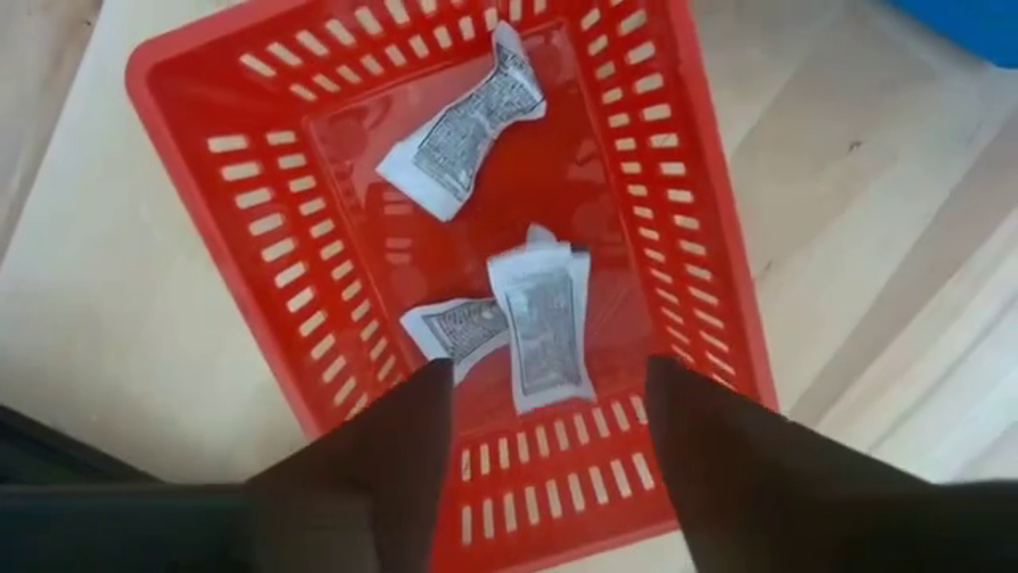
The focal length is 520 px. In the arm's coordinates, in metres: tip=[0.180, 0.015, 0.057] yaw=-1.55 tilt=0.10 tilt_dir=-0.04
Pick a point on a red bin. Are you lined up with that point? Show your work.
Red bin: at (303, 344)
Going straight down, the gripper lands at: (538, 297)
Offset right in the picture ~ -0.066 m
Offset up in the picture ~ -0.006 m
Picture right, in the arm's axes = (cos(yaw), sin(yaw)) = (cos(-1.55), sin(-1.55)) = (0.021, -1.000)
Picture up, in the arm's axes = (-sin(yaw), cos(yaw)) = (1.000, 0.021)
Move = offset right * picture right + offset up * picture up = -0.066 * (0.021, -1.000) + (-0.006) * (1.000, 0.021) = (-0.007, 0.066) m
Target = tip + move = (0.180, 0.015) + (-0.007, 0.066) = (0.173, 0.081) m
Length of the move = sqrt((-0.007)**2 + 0.066**2) = 0.066 m
Lined up (within 0.02 m)? 0.066 >= 0.02, so no
